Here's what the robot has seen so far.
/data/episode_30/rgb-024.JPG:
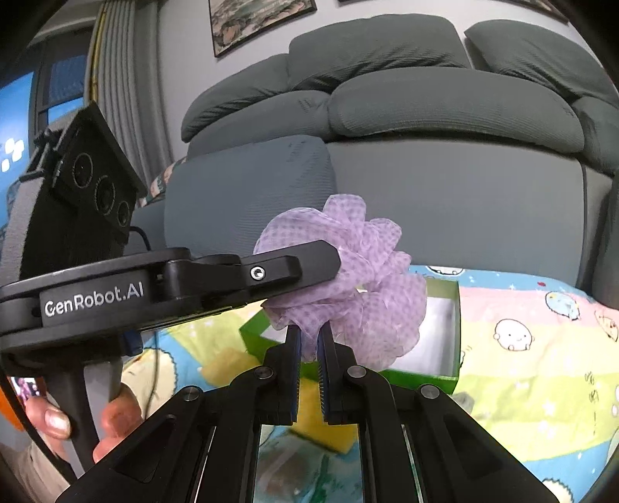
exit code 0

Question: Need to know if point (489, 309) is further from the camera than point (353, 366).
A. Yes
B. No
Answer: A.

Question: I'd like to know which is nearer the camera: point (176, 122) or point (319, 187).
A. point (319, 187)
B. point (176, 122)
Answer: A.

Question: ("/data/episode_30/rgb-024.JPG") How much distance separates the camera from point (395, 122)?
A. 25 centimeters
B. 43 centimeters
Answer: B.

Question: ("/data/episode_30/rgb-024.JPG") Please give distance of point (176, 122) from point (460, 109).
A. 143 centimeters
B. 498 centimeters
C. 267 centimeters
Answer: A.

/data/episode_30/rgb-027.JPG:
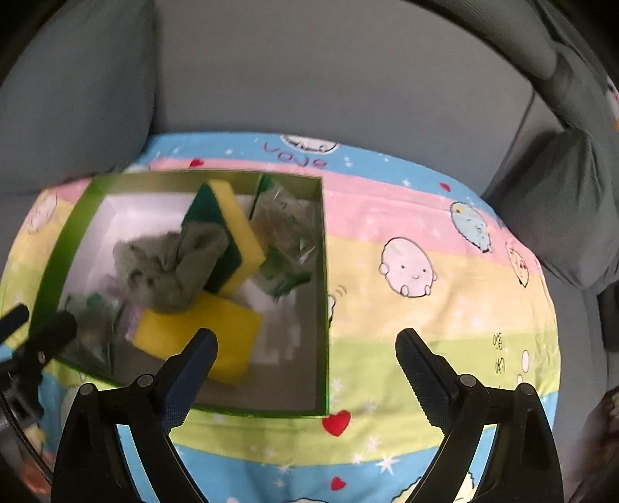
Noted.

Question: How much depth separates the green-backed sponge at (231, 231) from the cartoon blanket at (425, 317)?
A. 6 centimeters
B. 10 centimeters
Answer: A.

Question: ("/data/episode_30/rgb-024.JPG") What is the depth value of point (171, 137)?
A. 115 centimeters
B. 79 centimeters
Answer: A.

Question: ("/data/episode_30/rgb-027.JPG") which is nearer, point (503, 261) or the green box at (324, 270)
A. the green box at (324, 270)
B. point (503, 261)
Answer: A.

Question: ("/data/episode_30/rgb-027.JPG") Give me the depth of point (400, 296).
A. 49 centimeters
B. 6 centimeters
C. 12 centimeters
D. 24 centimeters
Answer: D.

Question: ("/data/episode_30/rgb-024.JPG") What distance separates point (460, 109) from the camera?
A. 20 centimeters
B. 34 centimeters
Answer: B.

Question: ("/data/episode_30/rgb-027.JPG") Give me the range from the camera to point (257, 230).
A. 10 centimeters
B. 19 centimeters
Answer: B.

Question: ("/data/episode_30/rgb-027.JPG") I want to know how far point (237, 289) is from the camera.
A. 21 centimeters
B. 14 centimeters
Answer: A.

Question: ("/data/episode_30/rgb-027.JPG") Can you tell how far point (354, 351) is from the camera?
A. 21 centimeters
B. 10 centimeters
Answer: A.

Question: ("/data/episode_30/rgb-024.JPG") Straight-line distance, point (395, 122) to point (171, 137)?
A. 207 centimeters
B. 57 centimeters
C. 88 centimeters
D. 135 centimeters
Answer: D.

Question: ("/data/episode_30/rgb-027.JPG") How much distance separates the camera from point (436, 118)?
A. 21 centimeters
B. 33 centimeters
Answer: B.

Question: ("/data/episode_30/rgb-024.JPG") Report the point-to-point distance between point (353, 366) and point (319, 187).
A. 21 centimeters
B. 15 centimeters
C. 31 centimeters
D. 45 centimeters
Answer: D.

